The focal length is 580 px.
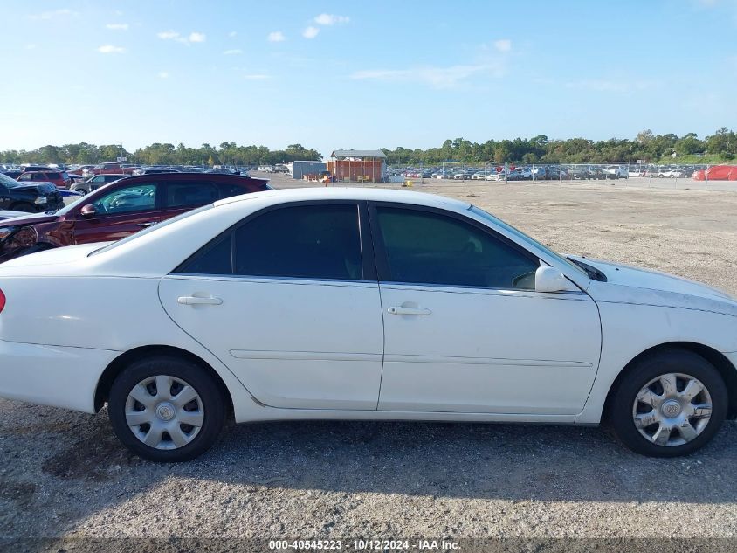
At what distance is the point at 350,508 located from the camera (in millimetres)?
3153

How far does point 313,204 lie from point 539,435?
2.20 metres

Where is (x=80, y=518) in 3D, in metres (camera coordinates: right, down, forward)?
(-1.50, 1.26, 3.05)

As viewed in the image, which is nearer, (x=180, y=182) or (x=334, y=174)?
(x=180, y=182)

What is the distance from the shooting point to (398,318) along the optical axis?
3.43m

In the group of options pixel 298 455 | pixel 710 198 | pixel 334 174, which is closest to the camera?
pixel 298 455

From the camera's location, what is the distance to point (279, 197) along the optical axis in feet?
12.5

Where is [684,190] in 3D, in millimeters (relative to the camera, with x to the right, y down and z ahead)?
(21354, -5850, 39546)

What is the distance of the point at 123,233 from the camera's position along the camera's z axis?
829 centimetres

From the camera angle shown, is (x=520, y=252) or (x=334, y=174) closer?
(x=520, y=252)

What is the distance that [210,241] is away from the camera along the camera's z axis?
3594mm

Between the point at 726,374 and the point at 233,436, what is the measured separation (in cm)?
325

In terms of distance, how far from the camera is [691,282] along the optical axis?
4174 mm

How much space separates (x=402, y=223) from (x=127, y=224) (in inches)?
232

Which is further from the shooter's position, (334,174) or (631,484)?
(334,174)

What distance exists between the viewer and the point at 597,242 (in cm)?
1343

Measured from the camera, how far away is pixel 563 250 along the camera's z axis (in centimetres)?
1210

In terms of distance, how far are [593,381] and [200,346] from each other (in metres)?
2.36

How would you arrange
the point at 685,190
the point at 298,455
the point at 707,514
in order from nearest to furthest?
the point at 707,514 → the point at 298,455 → the point at 685,190

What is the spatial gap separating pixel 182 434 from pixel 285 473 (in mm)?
667

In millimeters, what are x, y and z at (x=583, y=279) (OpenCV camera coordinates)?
(1331, 16, 3614)

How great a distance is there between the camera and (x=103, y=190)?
328 inches

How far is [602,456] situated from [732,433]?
1.10 metres
